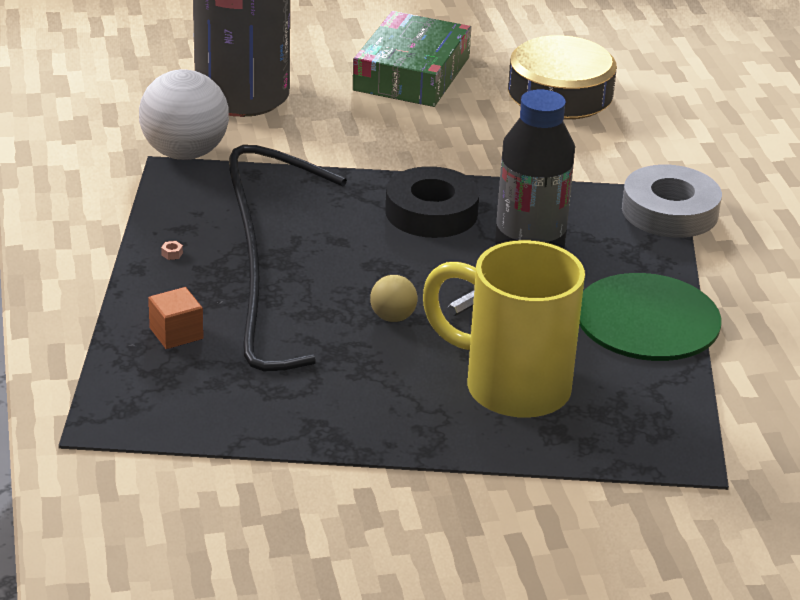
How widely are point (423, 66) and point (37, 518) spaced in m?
0.564

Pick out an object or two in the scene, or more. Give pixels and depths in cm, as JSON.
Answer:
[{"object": "box", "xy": [411, 58], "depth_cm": 152.6}]

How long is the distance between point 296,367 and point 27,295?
0.199 meters

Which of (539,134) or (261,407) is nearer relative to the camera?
(261,407)

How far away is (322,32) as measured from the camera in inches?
63.89

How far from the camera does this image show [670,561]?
3.592 feet

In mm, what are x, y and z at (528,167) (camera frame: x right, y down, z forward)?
(87, -90, 1301)

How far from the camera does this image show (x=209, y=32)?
145.8 centimetres

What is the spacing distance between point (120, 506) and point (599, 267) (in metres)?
0.402

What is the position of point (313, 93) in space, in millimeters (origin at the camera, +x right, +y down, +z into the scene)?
(-69, -165, 1534)

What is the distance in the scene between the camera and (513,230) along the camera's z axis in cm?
133.3

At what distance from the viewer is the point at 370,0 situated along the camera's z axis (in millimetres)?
1677

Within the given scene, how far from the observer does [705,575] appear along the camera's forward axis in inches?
42.77

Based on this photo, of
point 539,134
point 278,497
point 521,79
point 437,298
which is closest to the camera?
point 278,497

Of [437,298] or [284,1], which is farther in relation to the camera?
[284,1]

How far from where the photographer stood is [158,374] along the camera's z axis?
1.217 meters

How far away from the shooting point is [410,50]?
5.042 feet

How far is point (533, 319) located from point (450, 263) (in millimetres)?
74
